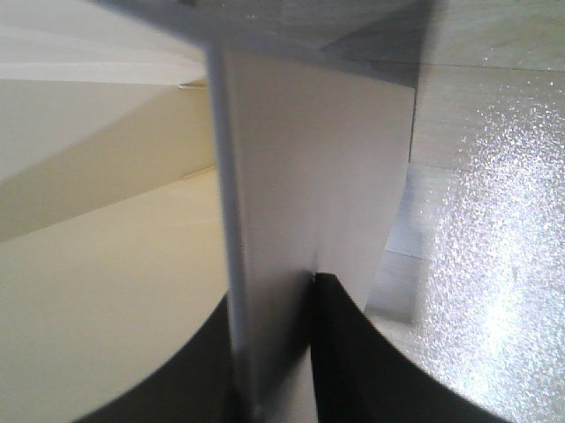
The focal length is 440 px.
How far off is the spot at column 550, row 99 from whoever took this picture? 52 centimetres
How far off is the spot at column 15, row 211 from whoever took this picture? 34 centimetres
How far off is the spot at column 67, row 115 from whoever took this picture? 36 centimetres
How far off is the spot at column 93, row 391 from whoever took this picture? 21 centimetres
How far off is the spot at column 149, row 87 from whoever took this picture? 44 centimetres
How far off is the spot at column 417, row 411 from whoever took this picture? 6 centimetres
